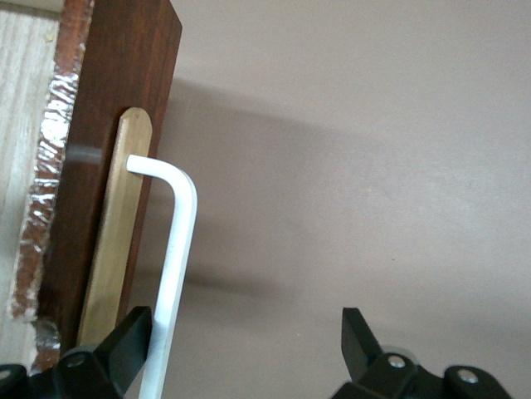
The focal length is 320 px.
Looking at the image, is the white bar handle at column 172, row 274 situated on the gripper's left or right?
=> Left
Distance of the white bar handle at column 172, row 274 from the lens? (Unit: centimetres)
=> 14.0 cm
